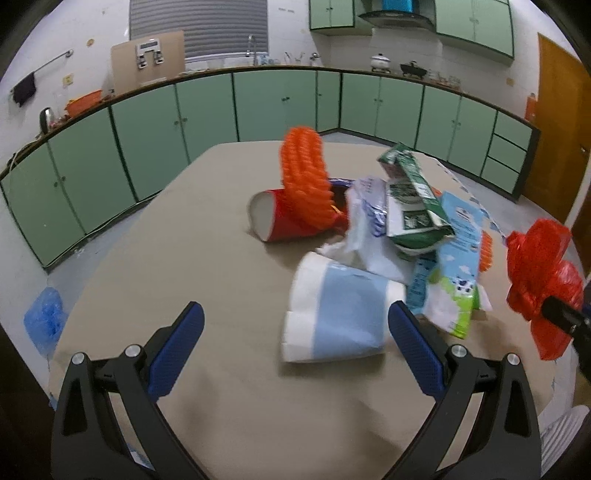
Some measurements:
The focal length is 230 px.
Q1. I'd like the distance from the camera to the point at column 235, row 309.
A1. about 18.5 cm

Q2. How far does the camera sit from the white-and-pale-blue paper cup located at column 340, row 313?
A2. about 14.7 cm

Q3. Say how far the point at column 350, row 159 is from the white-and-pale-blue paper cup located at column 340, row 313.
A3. about 35.3 cm

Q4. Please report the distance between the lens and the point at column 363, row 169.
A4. about 38.7 cm

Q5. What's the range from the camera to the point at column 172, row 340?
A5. about 7.6 cm

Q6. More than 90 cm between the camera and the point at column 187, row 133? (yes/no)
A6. yes

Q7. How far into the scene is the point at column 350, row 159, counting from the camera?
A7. about 42.0 cm

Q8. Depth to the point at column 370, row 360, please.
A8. about 15.7 cm

